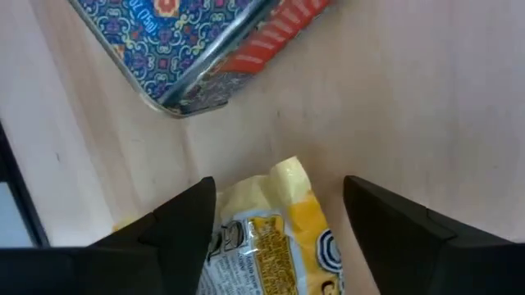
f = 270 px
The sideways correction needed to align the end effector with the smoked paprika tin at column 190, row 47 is three centimetres to the left.
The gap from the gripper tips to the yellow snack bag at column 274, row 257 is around three centimetres.
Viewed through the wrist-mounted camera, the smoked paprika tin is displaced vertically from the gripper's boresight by six centimetres up.
